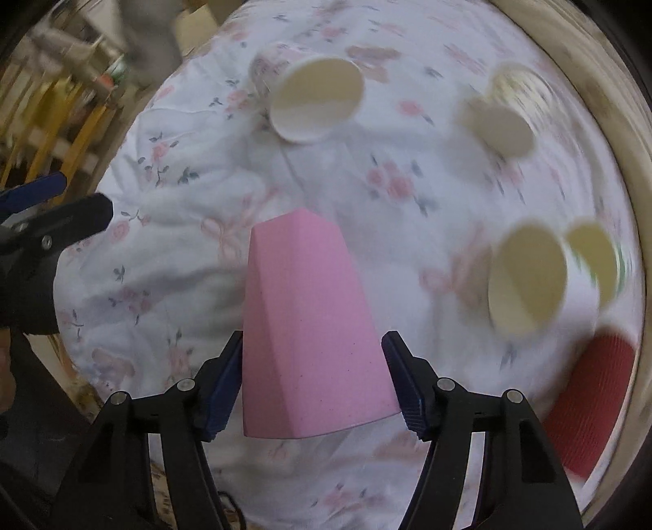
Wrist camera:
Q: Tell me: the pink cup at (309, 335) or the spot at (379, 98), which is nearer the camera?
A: the pink cup at (309, 335)
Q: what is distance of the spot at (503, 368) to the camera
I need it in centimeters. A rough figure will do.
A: ~14 centimeters
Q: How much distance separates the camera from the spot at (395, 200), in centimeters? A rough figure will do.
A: ~17 centimeters
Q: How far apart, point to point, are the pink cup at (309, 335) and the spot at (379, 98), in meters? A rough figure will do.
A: ~0.20 meters
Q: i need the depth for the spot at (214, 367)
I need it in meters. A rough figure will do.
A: ~0.08 meters
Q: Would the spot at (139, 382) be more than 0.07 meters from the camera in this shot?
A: yep
